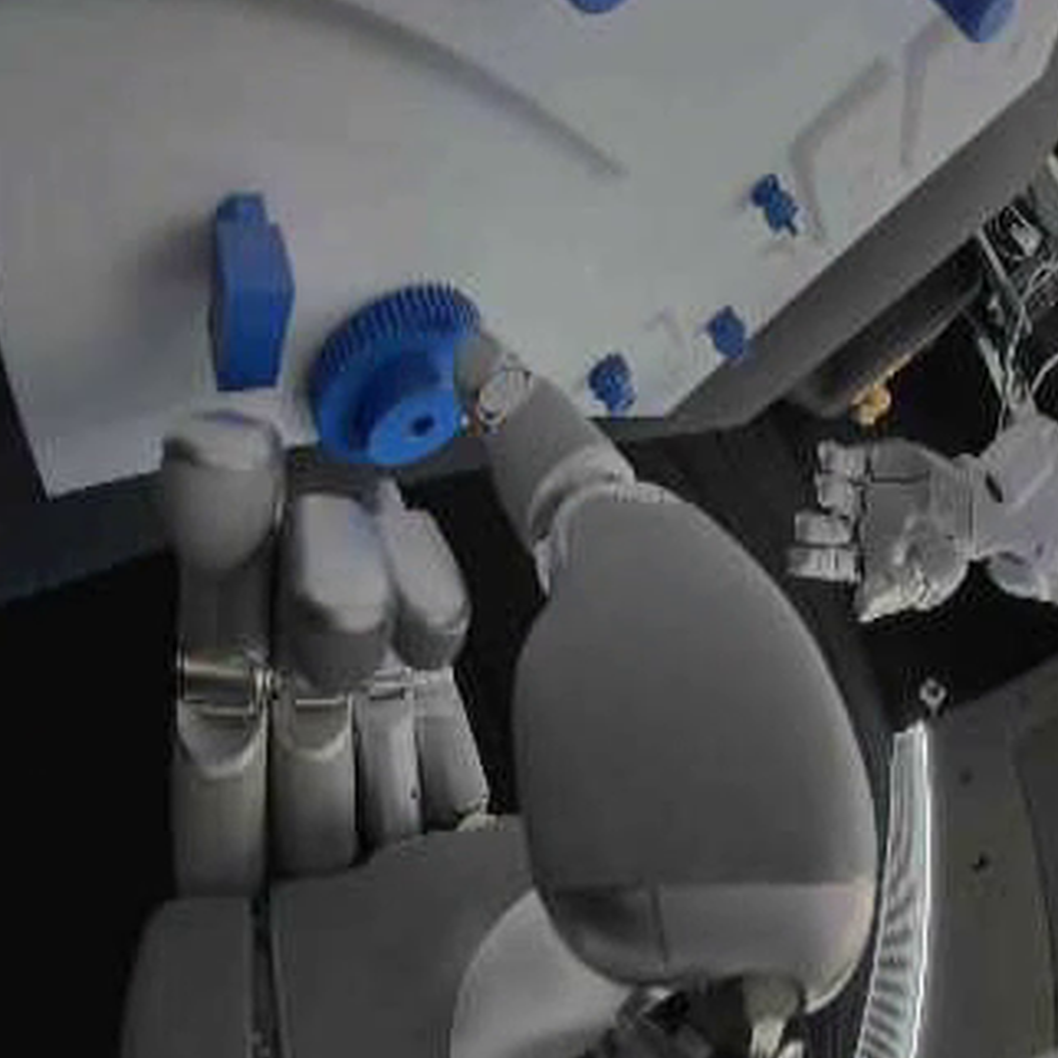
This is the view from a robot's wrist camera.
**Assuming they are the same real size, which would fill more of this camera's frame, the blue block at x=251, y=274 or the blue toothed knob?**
the blue block

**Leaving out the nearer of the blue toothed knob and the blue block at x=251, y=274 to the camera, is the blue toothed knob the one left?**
yes

